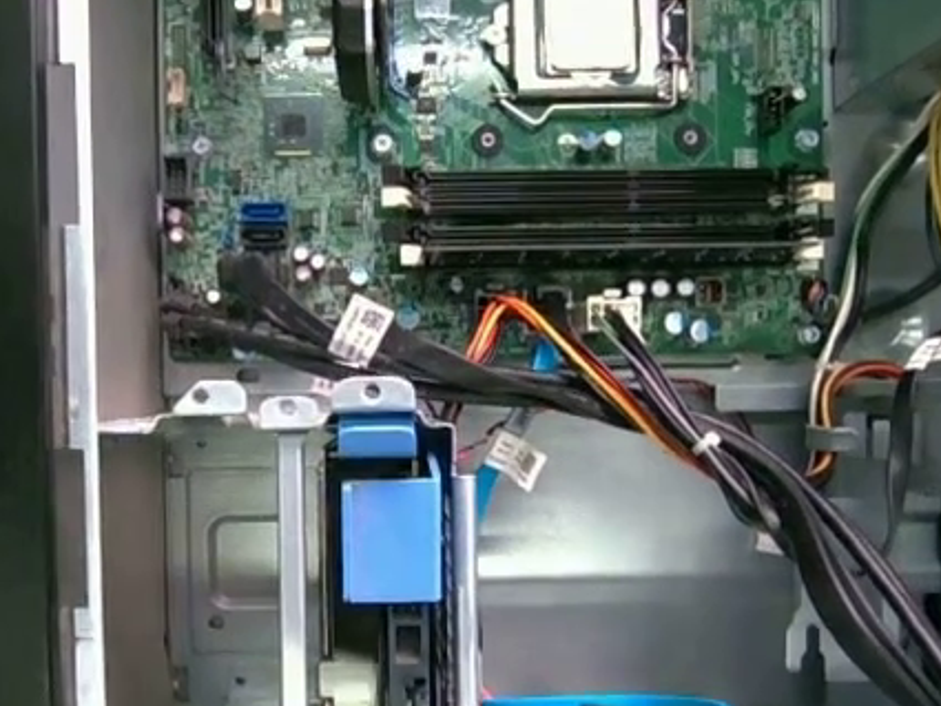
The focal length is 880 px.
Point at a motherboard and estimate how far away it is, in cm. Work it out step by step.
Pixel: (448, 96)
Endpoints: (167, 122), (822, 122)
Span in pixels = 822 - 167 = 655 px
Actual span ≈ 24.3 cm
Distance from the camera = focal length × actual span / span in pixels = 880 × 24.3 / 655 = 32.6 cm
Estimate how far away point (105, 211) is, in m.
0.257
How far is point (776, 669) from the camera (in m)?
0.346
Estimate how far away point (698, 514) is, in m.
0.345
